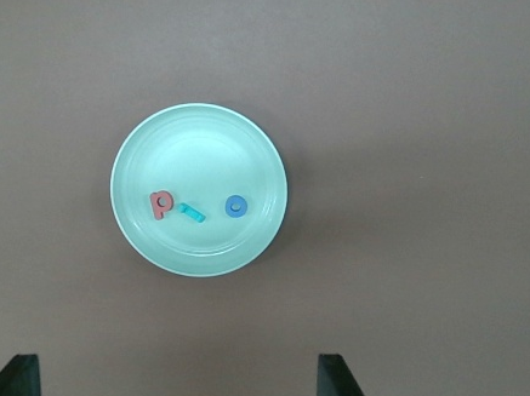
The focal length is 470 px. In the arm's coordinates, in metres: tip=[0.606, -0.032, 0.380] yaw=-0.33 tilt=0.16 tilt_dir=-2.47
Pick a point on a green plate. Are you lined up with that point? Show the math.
Green plate: at (199, 151)
Going straight down, the gripper lands at: (230, 165)
Offset right in the image ≈ -0.034 m
Offset up in the image ≈ 0.017 m
Image right, in the arm's axes = (cos(yaw), sin(yaw)) = (cos(-0.33), sin(-0.33)) = (0.946, -0.324)
Image up, in the arm's axes = (-sin(yaw), cos(yaw)) = (0.324, 0.946)
Move = offset right × image right + offset up × image up = -0.034 × (0.946, -0.324) + 0.017 × (0.324, 0.946) = (-0.027, 0.027) m
New position = tip + move = (0.606, -0.032) + (-0.027, 0.027) = (0.579, -0.005) m
Distance to move = √((-0.027)² + 0.027²) = 0.038 m
Lined up (within 0.02 m)? 0.038 ≥ 0.02, so no
